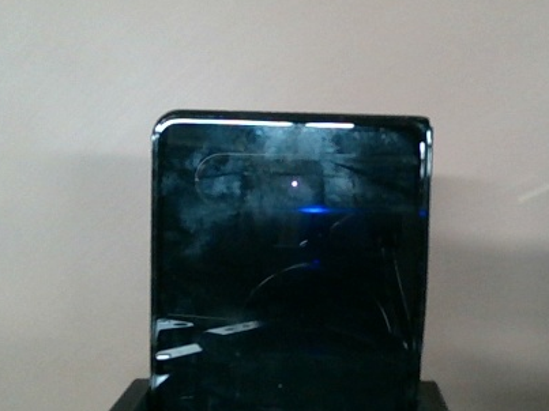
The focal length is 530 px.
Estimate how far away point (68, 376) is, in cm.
22.9
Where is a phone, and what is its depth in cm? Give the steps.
Location: (290, 221)
Edges: (152, 322), (423, 326)
Size in the image = sqrt((423 - 152)**2 + (326 - 322)**2) = 271 px
Real size ~ 7.3 cm
Depth = focal length * real size / size in the image = 530 * 7.3 / 271 = 14.3 cm
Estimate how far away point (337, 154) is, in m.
0.139
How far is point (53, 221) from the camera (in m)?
0.225
